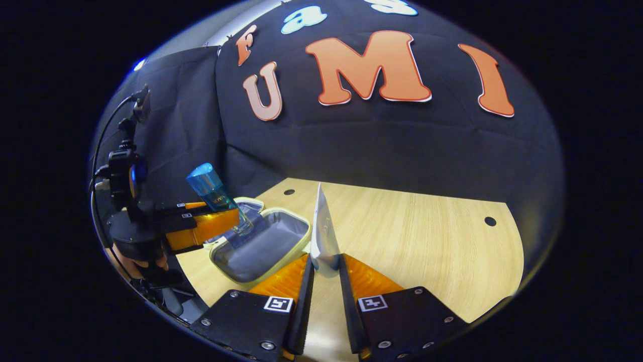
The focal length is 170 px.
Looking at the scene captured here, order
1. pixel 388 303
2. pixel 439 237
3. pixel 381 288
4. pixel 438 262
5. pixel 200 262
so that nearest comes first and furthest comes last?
pixel 388 303 → pixel 381 288 → pixel 438 262 → pixel 439 237 → pixel 200 262

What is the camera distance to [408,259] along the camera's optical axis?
12.84 inches

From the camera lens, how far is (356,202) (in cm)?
58.0

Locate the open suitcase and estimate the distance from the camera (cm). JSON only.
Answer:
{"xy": [261, 243], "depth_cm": 48.1}

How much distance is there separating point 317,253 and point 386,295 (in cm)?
6.8

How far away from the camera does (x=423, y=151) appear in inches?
17.21

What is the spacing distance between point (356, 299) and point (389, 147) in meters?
0.526

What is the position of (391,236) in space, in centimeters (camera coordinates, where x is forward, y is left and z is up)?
(40.6, -19.4, -12.2)

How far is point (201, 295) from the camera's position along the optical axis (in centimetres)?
29.9

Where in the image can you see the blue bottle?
(215, 196)

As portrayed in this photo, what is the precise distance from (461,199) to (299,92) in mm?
728

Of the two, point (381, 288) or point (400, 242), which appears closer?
point (381, 288)

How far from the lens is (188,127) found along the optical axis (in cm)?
60.5

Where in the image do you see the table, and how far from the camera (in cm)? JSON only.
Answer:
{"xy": [427, 241], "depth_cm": 35.2}

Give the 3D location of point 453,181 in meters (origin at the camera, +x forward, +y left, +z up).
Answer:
(0.437, -0.463, 0.060)

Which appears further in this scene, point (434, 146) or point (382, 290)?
point (434, 146)

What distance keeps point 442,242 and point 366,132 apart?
44.0cm

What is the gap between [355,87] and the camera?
393 mm

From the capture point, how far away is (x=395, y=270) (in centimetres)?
31.2

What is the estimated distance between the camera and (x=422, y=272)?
28.2cm
